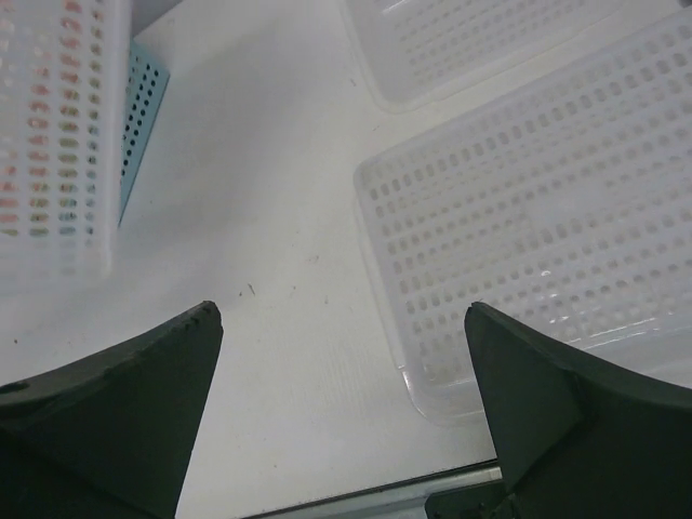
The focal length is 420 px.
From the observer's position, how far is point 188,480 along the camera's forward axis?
0.48 meters

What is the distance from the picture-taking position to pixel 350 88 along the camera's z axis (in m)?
0.48

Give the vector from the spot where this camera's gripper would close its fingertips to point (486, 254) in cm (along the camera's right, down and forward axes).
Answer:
(9.7, -2.3, 14.1)

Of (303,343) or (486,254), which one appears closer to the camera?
(486,254)

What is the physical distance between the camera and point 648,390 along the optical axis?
73mm

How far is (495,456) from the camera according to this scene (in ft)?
1.17

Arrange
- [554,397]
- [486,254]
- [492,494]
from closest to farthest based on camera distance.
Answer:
[554,397], [486,254], [492,494]

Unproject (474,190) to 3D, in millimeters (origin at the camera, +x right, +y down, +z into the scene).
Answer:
(91, -51, 301)

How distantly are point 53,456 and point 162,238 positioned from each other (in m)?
0.53

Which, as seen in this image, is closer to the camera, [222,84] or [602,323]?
[602,323]

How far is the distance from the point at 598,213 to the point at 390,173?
0.15 metres

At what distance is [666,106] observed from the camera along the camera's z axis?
0.26 m

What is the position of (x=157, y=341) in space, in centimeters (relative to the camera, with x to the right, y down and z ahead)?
(-4.7, 1.9, 10.4)

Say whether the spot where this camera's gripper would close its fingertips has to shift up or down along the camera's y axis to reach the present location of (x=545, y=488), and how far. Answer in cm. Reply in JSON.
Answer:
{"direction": "down", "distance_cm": 3.2}

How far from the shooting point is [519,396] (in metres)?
0.10

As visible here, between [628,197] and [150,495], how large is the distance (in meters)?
0.29

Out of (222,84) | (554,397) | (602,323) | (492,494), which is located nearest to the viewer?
(554,397)

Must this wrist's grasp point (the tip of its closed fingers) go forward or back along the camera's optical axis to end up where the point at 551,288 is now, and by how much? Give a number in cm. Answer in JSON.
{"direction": "forward", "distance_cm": 12.1}

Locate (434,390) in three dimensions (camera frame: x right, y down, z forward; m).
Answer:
(0.060, 0.089, 0.291)

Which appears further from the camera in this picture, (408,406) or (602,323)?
(408,406)

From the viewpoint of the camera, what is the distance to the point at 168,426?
10.5cm

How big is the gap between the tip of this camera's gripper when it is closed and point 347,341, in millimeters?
285

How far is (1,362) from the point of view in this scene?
65.0 cm

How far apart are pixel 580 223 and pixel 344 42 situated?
1.168 ft

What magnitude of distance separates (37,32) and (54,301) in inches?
19.31

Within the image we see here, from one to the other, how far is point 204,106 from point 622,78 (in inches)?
18.95

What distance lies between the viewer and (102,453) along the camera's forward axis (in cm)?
7.7
